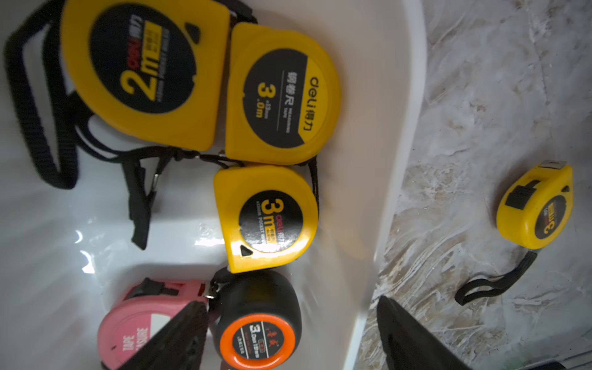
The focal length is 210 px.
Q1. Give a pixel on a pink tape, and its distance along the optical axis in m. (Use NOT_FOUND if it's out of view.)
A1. (140, 319), 0.123 m

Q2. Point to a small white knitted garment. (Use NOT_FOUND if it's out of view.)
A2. NOT_FOUND

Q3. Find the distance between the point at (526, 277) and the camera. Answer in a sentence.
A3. It's 0.231 m away.

